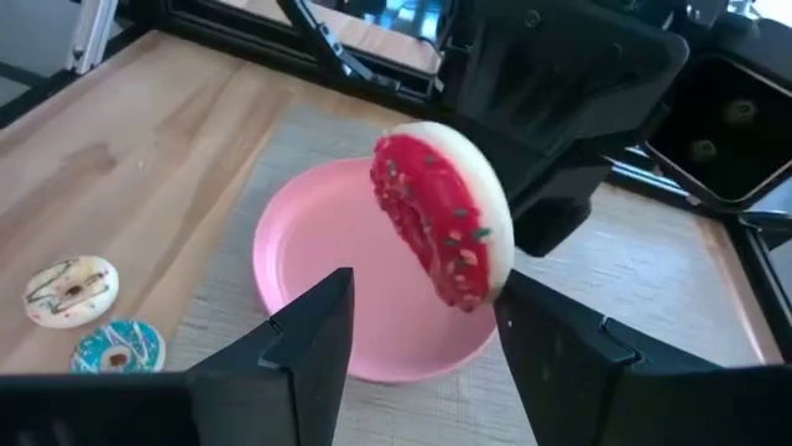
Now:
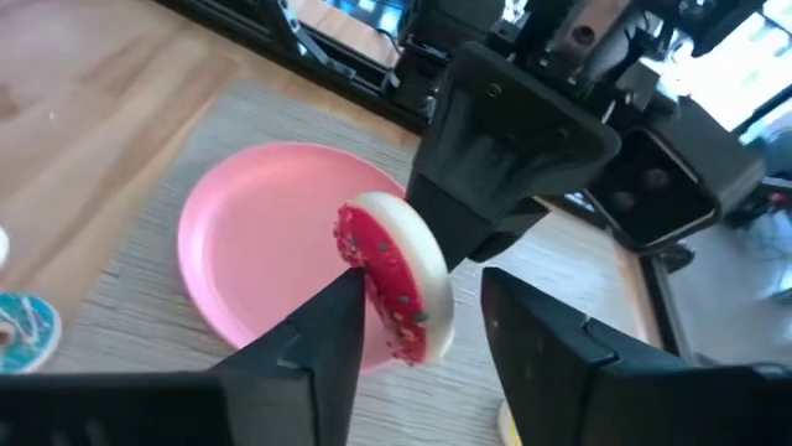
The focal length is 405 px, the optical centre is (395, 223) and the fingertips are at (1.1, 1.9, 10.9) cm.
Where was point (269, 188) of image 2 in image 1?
[330, 205]
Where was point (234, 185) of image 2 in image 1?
[299, 205]
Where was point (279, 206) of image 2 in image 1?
[341, 220]
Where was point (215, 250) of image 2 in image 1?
[287, 266]
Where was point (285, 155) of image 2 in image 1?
[342, 172]
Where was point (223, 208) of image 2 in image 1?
[290, 228]
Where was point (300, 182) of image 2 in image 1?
[359, 196]
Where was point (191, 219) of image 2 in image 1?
[263, 241]
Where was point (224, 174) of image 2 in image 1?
[289, 196]
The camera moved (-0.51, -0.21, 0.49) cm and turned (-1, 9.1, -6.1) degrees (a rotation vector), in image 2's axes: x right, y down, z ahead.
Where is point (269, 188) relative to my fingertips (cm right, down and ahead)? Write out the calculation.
Same point in image 1: (330, 205)
Lens distortion: small
With the camera's turn undone = (330, 205) rotated by (1, -9.1, 6.1) degrees = (265, 186)
Parallax in x = 265 - 269 = -4 px, too small to triangulate
Depth ≈ 32.8 cm
Right of the camera = (x - centre x) * depth / focal length = (269 - 395) * 32.8 / 405 = -10.2 cm
Down from the camera = (y - centre y) * depth / focal length = (188 - 223) * 32.8 / 405 = -2.8 cm
From the fingertips = (right, down, depth) - fingertips = (-10.2, -2.8, 32.8) - (1.1, 1.9, 10.9) = (-11.3, -4.7, 21.9) cm
Would closing now pinch that exact spot? no
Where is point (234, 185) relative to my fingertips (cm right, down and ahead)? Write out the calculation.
Same point in image 1: (299, 205)
Lens distortion: small
With the camera's turn undone = (299, 205) rotated by (1, -9.1, 6.1) degrees = (231, 183)
Parallax in x = 231 - 234 = -3 px, too small to triangulate
Depth ≈ 31.1 cm
Right of the camera = (x - centre x) * depth / focal length = (234 - 395) * 31.1 / 405 = -12.4 cm
Down from the camera = (y - centre y) * depth / focal length = (185 - 223) * 31.1 / 405 = -2.9 cm
From the fingertips = (right, down, depth) - fingertips = (-12.4, -2.9, 31.1) - (1.1, 1.9, 10.9) = (-13.5, -4.8, 20.2) cm
Would closing now pinch that exact spot? no
